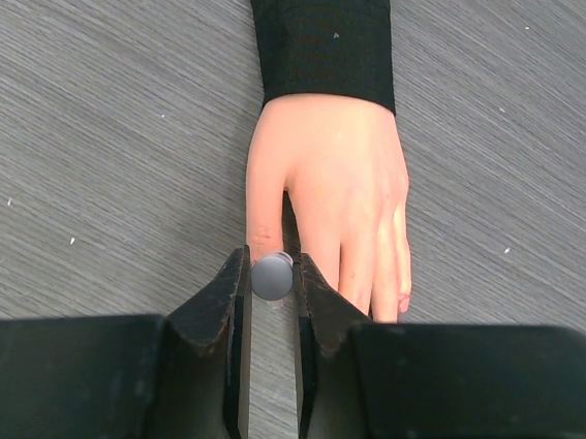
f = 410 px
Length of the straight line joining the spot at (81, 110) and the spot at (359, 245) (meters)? 0.155 m.
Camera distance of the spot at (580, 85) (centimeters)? 27.8 cm.
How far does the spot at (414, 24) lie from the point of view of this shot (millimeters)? 252 mm.
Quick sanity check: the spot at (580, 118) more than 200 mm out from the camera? Yes.
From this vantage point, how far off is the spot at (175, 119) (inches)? 8.3 in.
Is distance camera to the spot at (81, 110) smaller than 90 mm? No.
